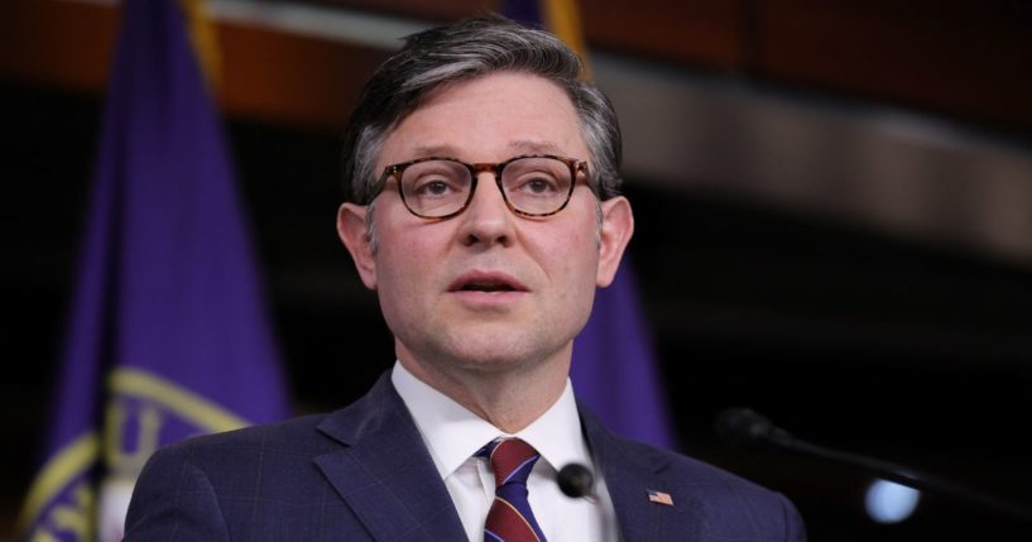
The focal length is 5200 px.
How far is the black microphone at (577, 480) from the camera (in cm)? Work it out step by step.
Opposite edges: (555, 480), (595, 480)
True size across the view: about 2.3 cm
Size in pixels = 595 - 555 = 40 px
Depth = focal length * true size / size in pixels = 5200 * 2.3 / 40 = 299.0 cm
